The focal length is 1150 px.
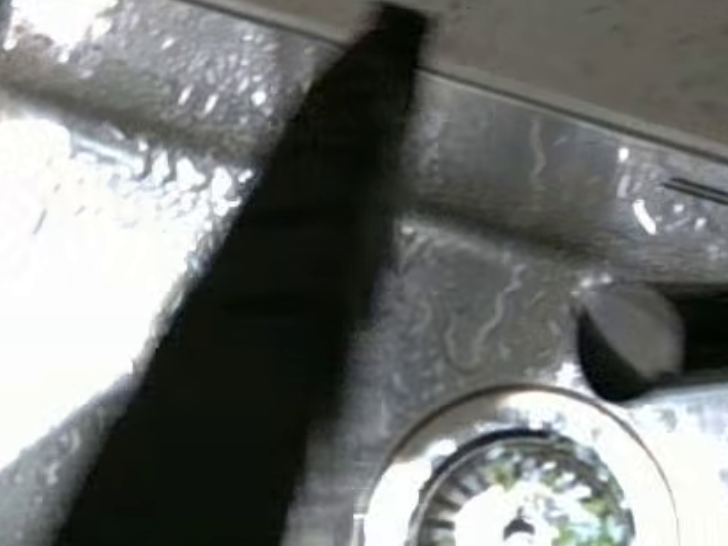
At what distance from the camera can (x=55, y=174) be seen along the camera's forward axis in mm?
392

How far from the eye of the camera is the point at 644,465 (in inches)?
15.56

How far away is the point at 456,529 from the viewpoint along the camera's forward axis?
401 millimetres

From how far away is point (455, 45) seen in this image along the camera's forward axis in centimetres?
19.3

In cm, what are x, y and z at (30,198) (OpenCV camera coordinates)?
(-10.8, -2.5, 39.3)

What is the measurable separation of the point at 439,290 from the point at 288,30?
20.6 centimetres

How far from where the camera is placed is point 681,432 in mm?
395

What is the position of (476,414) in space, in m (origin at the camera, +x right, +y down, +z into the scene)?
(0.039, 0.048, 0.397)

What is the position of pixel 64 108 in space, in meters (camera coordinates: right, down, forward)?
(-0.097, -0.055, 0.388)

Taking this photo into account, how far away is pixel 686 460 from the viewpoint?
1.294ft

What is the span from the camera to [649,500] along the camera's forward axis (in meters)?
0.396

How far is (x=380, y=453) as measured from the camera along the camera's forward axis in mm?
401

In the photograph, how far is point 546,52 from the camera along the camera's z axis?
192mm
